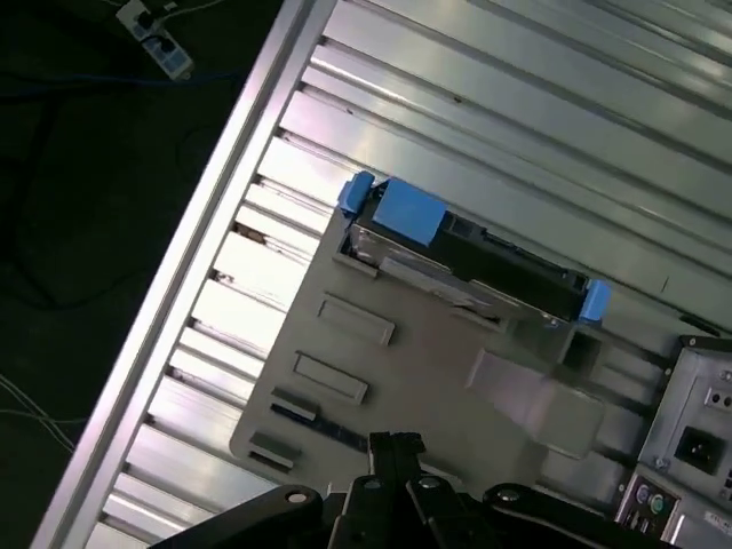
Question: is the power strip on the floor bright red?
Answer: no, the power strip on the floor is whitish.

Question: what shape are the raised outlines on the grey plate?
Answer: long, thin rectangles

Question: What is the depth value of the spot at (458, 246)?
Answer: The camera is 19.0 centimetres from the spot at (458, 246).

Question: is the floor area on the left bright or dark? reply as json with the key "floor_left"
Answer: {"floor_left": "dark"}

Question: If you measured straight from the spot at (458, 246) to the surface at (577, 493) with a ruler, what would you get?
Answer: Straight line: 26.0 centimetres.

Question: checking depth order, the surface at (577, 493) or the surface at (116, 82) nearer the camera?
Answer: Pretty sure it's the surface at (577, 493).

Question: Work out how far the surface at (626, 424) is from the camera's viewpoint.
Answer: 34.2 centimetres or so.

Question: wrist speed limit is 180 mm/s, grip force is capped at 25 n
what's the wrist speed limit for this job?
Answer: 180 mm/s

